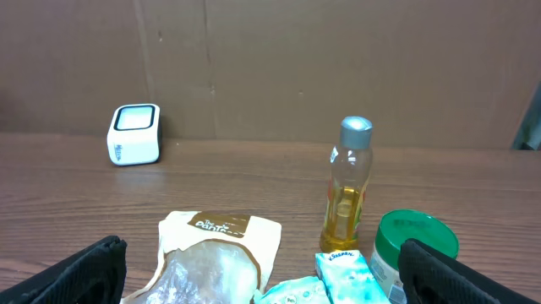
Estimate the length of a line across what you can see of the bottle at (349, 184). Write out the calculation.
True span ≈ 3.8 cm
Opposite edges: (329, 182), (366, 187)
Apparent span = √((366 - 329)² + (187 - 182)²) = 37 px
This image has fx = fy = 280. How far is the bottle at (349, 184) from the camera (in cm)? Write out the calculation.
Distance = focal length × true span / apparent span = 280 × 3.8 / 37 = 28.8 cm
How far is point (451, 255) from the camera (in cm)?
22.1
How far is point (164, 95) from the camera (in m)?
0.616
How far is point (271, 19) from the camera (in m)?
0.528
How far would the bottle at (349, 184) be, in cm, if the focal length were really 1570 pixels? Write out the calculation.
Distance = focal length × true span / apparent span = 1570 × 3.8 / 37 = 161.2 cm
